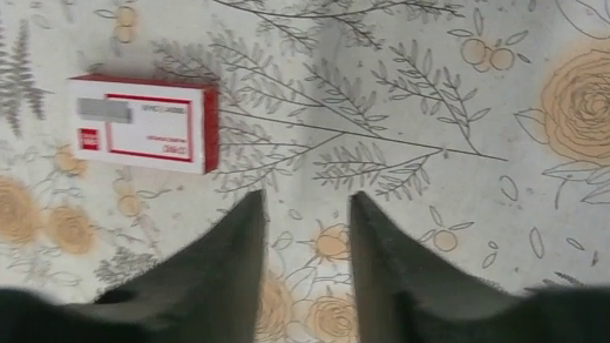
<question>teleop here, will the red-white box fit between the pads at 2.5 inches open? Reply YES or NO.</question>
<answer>YES</answer>
